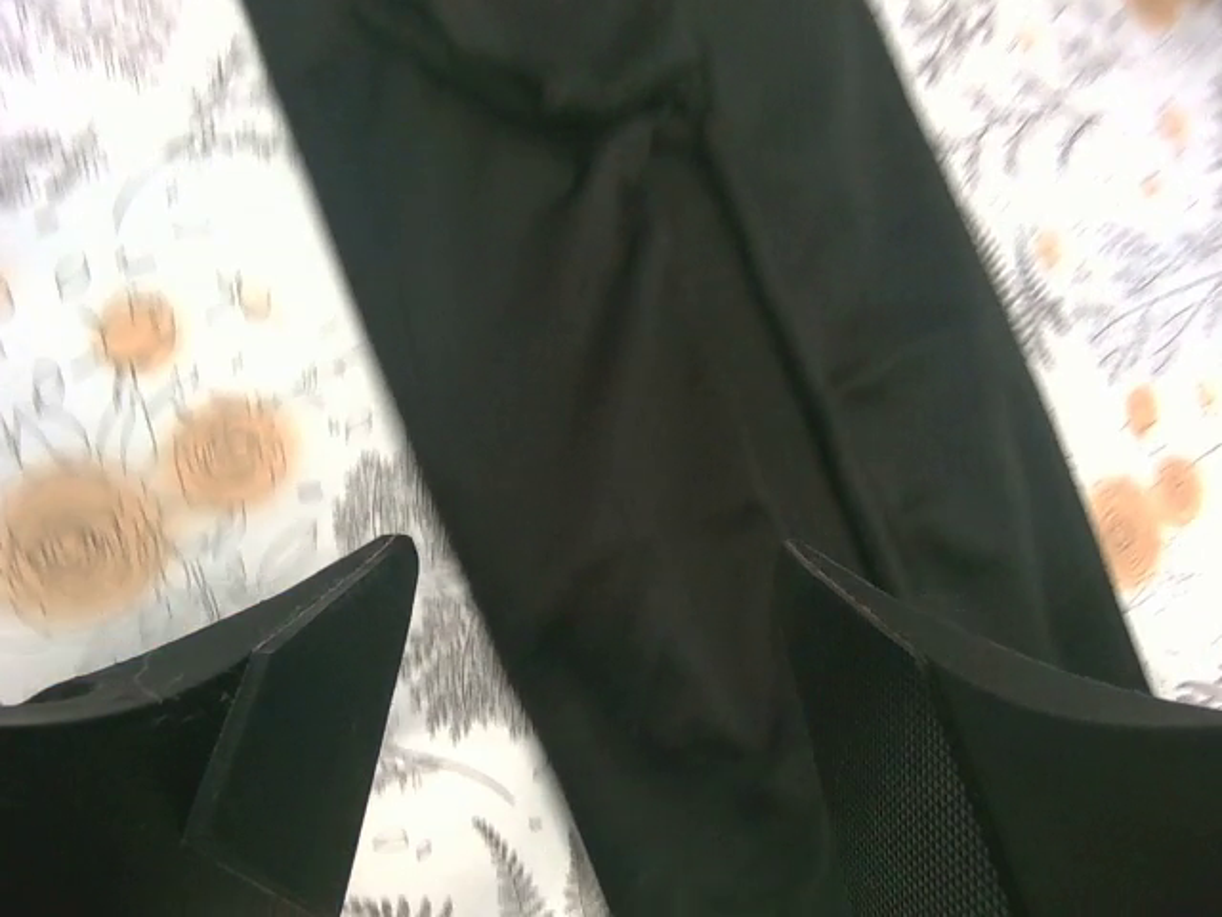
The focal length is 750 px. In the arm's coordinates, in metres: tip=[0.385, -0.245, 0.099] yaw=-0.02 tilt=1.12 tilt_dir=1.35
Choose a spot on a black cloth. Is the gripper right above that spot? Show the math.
Black cloth: at (684, 323)
Where the gripper would land: (503, 574)
Error right in the picture: about 0.053 m
Error up in the picture: about 0.078 m
Picture right, in the arm's axes = (cos(yaw), sin(yaw)) = (cos(-0.02), sin(-0.02)) = (1.000, -0.020)
Picture up, in the arm's axes = (-sin(yaw), cos(yaw)) = (0.020, 1.000)
Move = error right * picture right + error up * picture up = 0.053 * (1.000, -0.020) + 0.078 * (0.020, 1.000) = (0.055, 0.077) m
New position = tip + move = (0.385, -0.245) + (0.055, 0.077) = (0.440, -0.168) m
Distance to move = sqrt(0.055^2 + 0.077^2) = 0.095 m
Lined up (within 0.02 m)? 0.095 >= 0.02, so no
